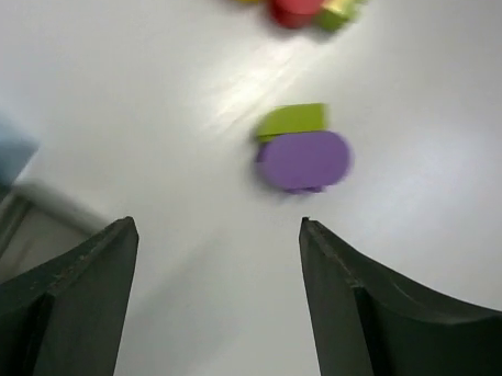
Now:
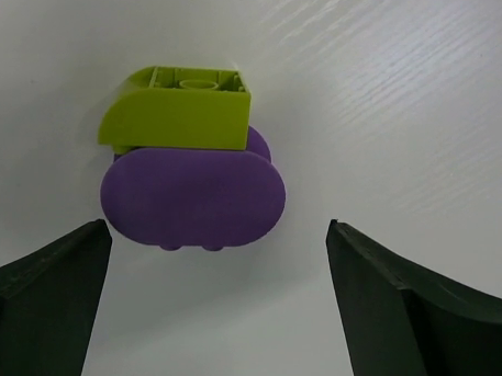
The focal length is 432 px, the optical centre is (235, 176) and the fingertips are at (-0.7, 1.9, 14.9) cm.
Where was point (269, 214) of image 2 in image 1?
[341, 165]
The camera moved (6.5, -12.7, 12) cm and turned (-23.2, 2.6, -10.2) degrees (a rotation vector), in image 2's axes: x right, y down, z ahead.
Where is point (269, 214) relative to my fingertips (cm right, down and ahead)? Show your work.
In image 1: (341, 165)
Lens distortion: small
With the camera's turn undone = (341, 165) rotated by (23.2, -2.6, 10.2) degrees = (346, 0)
Disparity in y = 0 − 214 = -214 px
Pixels from centre = 0 − 176 = -176 px
Depth = (focal length × move down − pixels from centre × move ahead) ÷ disparity = (432 × (-12.7) − (-176) × 12) ÷ (-214) = (-5486.4 − (-2112)) ÷ (-214) = -3374.4 ÷ (-214) = 15.8 cm
Right of the camera = (x − centre x) × depth ÷ focal length = (269 − 235) × 15.8 ÷ 432 = 1.2 cm
Down from the camera = (y − centre y) × depth ÷ focal length = (214 − 176) × 15.8 ÷ 432 = 1.4 cm
Offset = (right, down, depth) − fingertips = (1.2, 1.4, 15.8) − (-0.7, 1.9, 14.9) = (1.9, -0.5, 0.9) cm
Between the fingers? maybe
